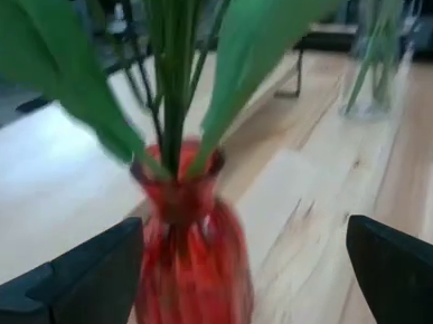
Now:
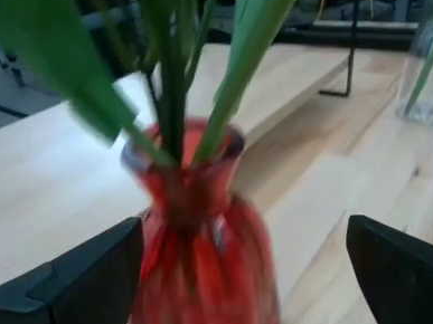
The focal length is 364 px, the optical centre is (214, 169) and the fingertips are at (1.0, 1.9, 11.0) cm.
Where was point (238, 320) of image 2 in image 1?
[225, 299]
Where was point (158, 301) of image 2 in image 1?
[158, 287]
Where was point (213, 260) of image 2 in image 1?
[203, 252]
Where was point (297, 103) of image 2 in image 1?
[256, 107]
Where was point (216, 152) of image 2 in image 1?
[205, 167]
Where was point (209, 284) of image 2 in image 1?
[201, 271]
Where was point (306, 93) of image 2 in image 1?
[263, 97]
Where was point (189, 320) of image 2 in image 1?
[184, 302]
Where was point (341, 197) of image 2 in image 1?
[297, 186]
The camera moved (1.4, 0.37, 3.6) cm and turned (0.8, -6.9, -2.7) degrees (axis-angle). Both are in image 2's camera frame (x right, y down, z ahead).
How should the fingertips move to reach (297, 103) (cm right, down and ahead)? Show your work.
In image 1: (256, 107)
Lens distortion: small, but the parallax is too slight for a reliable depth
Depth ≈ 30.8 cm
Right of the camera = (x - centre x) · depth / focal length = (297 - 214) · 30.8 / 364 = 7.0 cm
Down from the camera = (y - centre y) · depth / focal length = (103 - 169) · 30.8 / 364 = -5.6 cm
From the fingertips = (right, down, depth) - fingertips = (7.0, -5.6, 30.8) - (1.0, 1.9, 11.0) = (6.0, -7.5, 19.8) cm
Would the fingertips close on that exact spot? no
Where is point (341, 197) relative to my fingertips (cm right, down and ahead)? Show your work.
In image 1: (297, 186)
Lens distortion: small
With the camera's turn undone = (297, 186) rotated by (-0.8, 6.9, 2.7) degrees = (344, 197)
Shift in x = 344 - 341 = 3 px, too small to triangulate
Depth ≈ 25.4 cm
Right of the camera = (x - centre x) · depth / focal length = (341 - 214) · 25.4 / 364 = 8.9 cm
Down from the camera = (y - centre y) · depth / focal length = (197 - 169) · 25.4 / 364 = 2.0 cm
From the fingertips = (right, down, depth) - fingertips = (8.9, 2.0, 25.4) - (1.0, 1.9, 11.0) = (7.9, 0.1, 14.4) cm
Would the fingertips close on that exact spot? no
